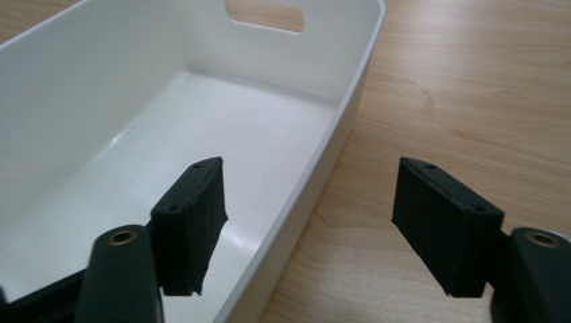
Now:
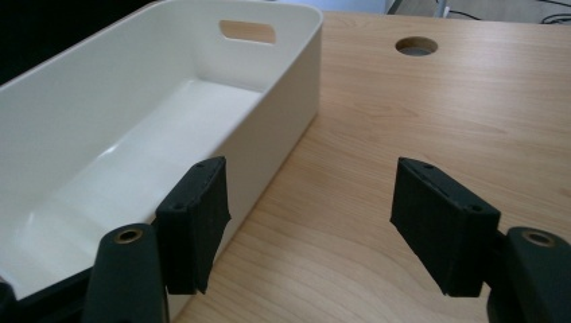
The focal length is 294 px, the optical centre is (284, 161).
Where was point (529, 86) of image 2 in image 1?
[442, 41]
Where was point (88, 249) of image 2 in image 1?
out of view
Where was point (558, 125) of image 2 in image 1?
[461, 75]
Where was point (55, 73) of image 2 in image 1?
out of view
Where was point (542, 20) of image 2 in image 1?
out of view
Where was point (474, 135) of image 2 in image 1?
[389, 86]
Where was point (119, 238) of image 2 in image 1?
on the gripper
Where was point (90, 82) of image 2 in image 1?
out of view
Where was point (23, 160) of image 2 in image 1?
out of view
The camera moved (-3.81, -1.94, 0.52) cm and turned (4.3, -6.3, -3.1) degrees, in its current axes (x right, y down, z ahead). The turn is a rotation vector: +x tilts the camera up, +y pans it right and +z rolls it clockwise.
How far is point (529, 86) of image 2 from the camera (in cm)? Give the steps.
Same point in image 1: (442, 41)
Lens distortion: small
With the camera's turn undone = (442, 41) rotated by (-4.3, 6.3, 3.1) degrees = (487, 69)
Disparity in x = 487 − 529 = -42 px
Pixels from centre = 487 − 284 = 203 px
Depth = (focal length × move right − pixels from centre × move ahead) ÷ disparity = (294 × (-3.81) − 203 × 0.52) ÷ (-42) = (-1120.14 − 105.56) ÷ (-42) = -1225.7 ÷ (-42) = 29.2 cm
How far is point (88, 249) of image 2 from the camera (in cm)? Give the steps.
Same point in image 1: out of view, so can't triangulate
Depth by eye ≈ 22.3 cm
